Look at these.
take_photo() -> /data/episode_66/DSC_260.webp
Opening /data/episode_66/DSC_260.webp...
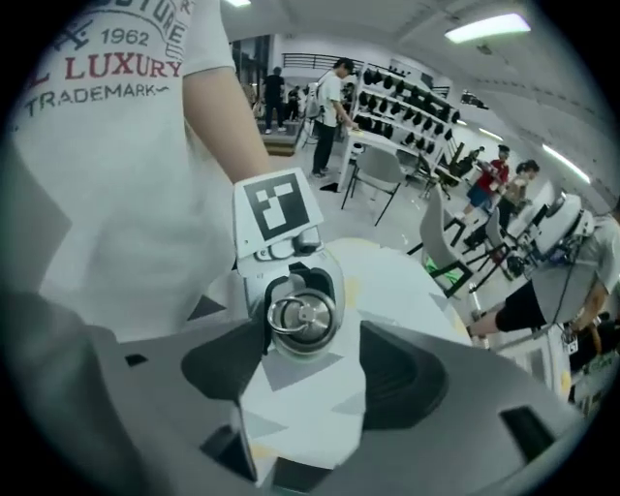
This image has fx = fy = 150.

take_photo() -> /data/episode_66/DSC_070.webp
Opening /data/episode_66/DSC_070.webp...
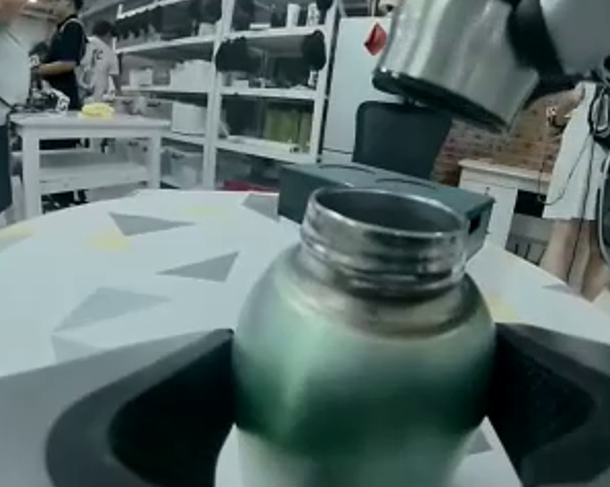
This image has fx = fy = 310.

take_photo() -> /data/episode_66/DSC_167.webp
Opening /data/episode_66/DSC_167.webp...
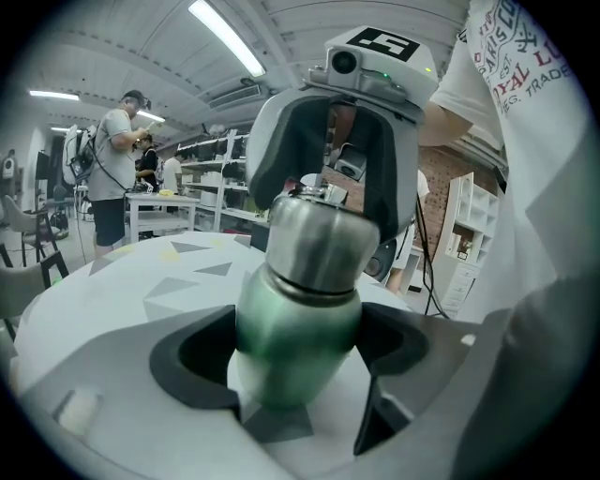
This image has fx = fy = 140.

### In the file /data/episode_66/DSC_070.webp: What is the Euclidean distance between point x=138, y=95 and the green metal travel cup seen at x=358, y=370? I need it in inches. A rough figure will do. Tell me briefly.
Around 147 inches, point to point.

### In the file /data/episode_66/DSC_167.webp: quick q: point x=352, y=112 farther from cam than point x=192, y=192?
no

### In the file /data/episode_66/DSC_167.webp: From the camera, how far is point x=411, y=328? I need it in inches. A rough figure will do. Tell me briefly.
Somewhere near 4 inches.

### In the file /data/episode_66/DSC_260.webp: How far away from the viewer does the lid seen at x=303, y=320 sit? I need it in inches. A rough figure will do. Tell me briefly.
Close to 4 inches.

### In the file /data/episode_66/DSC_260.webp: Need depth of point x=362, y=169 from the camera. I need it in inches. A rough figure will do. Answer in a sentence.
It's roughly 43 inches from the lens.

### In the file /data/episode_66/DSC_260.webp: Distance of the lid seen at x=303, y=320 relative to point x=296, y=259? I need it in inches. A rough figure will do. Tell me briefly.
Close to 3 inches.

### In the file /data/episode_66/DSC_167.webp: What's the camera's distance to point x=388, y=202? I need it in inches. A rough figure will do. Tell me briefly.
Approximately 3 inches.

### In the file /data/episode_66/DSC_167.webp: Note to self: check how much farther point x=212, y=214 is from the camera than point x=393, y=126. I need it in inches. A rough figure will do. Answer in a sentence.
The gap is 92 inches.

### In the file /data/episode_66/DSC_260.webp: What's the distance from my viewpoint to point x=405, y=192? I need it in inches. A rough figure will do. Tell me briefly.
89 inches, roughly.

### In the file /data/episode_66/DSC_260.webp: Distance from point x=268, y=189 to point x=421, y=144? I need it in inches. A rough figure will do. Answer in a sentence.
The distance is about 137 inches.

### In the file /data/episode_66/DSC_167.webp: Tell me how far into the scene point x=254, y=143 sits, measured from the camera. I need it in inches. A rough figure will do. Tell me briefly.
3 inches, roughly.

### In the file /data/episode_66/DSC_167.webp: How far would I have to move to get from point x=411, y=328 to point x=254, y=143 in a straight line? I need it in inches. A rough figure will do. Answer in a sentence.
It comes to 8 inches.

